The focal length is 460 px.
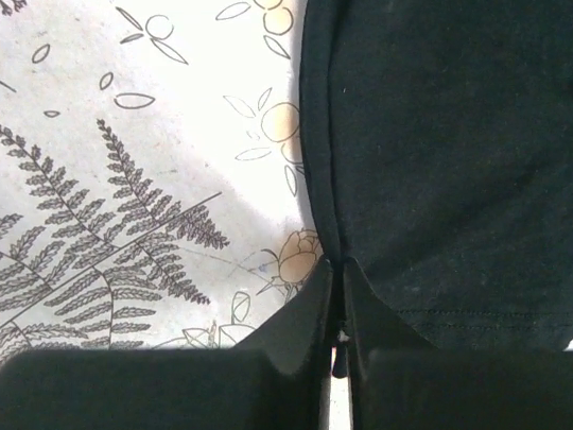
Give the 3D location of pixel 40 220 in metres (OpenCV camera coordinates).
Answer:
(-0.065, 0.001, 0.131)

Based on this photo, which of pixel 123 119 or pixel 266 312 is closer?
pixel 123 119

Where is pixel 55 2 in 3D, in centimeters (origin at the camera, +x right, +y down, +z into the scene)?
(-5.7, -5.3, 12.1)

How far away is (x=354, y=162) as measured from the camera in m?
0.147

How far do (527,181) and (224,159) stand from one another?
11.2 cm

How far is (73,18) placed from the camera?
122 millimetres

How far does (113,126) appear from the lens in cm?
13.0

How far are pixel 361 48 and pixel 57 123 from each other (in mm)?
88

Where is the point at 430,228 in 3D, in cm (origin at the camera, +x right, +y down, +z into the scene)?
(5.1, 0.5, 15.6)

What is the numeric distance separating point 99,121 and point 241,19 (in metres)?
0.048

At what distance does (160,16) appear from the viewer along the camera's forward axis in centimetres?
12.6

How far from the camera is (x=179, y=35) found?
0.421 ft

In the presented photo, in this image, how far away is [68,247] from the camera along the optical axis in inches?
5.29

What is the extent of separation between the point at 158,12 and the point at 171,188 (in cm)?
4.8

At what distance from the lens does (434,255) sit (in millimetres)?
159

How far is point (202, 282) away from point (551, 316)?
14.4 cm

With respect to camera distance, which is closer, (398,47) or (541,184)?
(398,47)

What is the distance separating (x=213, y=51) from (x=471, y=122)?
8.8 cm

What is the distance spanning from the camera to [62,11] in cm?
12.1

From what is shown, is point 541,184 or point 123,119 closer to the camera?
point 123,119

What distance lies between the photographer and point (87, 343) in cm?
14.1
